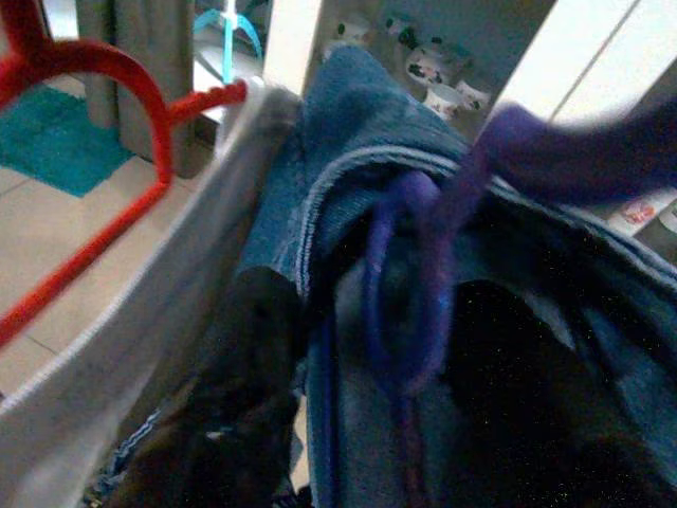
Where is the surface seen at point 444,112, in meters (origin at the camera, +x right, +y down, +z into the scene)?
(0.155, -0.202, 0.614)

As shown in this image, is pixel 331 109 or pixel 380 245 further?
pixel 331 109

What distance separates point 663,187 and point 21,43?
11.3cm

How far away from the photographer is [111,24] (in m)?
0.918

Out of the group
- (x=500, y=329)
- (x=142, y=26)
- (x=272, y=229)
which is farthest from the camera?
(x=142, y=26)

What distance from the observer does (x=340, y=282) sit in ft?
0.325

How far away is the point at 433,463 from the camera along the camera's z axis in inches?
3.29

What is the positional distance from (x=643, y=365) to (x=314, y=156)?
104 millimetres

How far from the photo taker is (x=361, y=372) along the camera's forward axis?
9.5 cm

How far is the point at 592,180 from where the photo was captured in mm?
65

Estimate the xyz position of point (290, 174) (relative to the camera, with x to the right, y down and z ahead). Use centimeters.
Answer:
(-1.6, -2.7, 14.6)

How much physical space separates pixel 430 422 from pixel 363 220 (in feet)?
0.143

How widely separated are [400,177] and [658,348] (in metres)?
0.060

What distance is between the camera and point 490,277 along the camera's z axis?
90 mm

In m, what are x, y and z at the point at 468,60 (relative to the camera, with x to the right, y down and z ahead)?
(0.190, -0.280, 0.617)

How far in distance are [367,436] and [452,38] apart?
2.096 ft

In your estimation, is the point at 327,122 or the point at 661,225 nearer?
the point at 327,122

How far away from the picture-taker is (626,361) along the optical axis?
8.4cm

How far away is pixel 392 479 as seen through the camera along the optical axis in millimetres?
87

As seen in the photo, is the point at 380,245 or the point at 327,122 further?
the point at 327,122

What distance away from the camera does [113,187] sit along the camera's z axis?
1.117m

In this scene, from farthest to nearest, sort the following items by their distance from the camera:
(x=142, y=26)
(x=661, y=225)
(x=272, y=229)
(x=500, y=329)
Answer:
1. (x=142, y=26)
2. (x=661, y=225)
3. (x=272, y=229)
4. (x=500, y=329)

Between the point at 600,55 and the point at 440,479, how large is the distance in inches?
19.26
